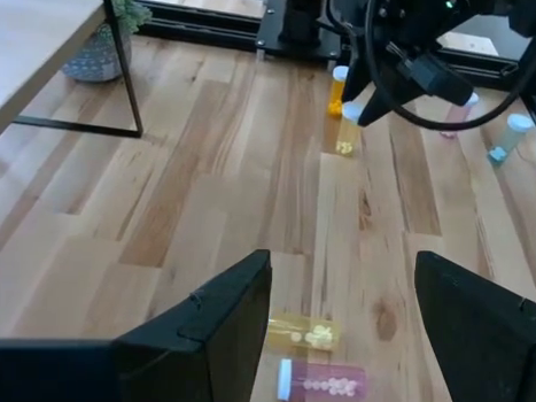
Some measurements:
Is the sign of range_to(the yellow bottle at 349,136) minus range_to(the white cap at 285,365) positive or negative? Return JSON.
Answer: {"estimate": "positive"}
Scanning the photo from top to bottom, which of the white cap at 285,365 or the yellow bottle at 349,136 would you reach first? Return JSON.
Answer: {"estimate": "the yellow bottle"}
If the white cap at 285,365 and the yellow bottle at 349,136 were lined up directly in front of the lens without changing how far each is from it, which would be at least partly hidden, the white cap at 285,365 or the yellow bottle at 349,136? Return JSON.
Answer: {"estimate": "the yellow bottle"}
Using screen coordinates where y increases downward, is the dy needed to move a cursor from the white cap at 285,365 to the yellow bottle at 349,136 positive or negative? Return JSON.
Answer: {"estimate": "negative"}
